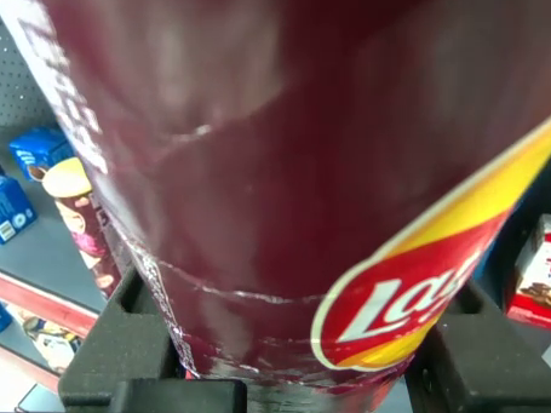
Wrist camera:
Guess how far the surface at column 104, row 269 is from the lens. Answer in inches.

Approximately 20 in.

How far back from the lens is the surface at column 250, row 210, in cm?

Approximately 4 cm.

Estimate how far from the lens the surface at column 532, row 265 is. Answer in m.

Approximately 0.46 m.

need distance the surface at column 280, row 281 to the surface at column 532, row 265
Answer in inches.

Approximately 20 in.

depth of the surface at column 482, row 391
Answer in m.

Approximately 0.07 m.

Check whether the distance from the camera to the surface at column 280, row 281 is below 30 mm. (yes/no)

No.

